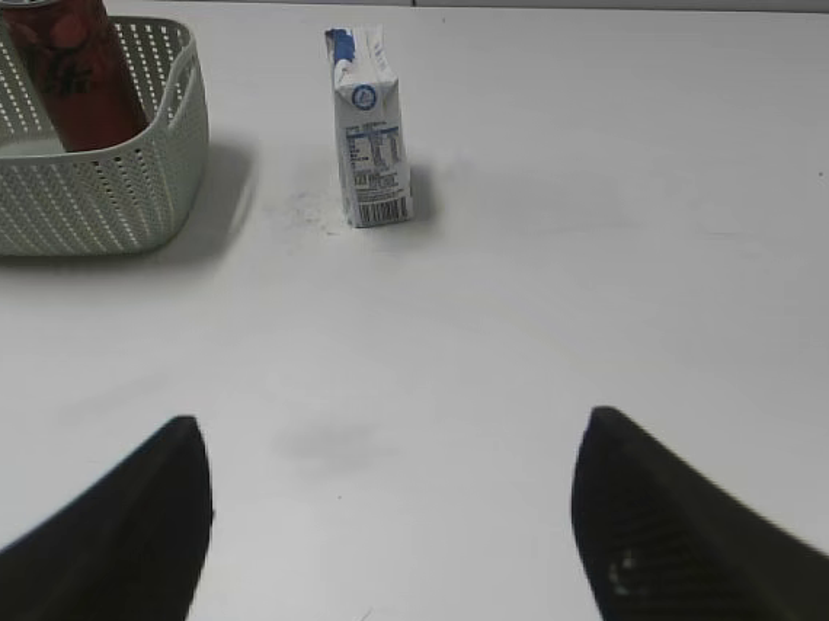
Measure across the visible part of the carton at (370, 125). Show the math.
Real size ~ 3.9 cm
Opposite edges: (335, 129), (401, 122)
Size in the image = sqrt((401 - 335)**2 + (129 - 122)**2) = 66 px
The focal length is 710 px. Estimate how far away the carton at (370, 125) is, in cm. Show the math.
Depth = focal length * real size / size in the image = 710 * 3.9 / 66 = 42.0 cm
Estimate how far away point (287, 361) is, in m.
0.40
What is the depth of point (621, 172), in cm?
48.8
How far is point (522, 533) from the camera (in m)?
0.33
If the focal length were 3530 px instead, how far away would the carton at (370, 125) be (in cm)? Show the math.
Depth = focal length * real size / size in the image = 3530 * 3.9 / 66 = 208.6 cm
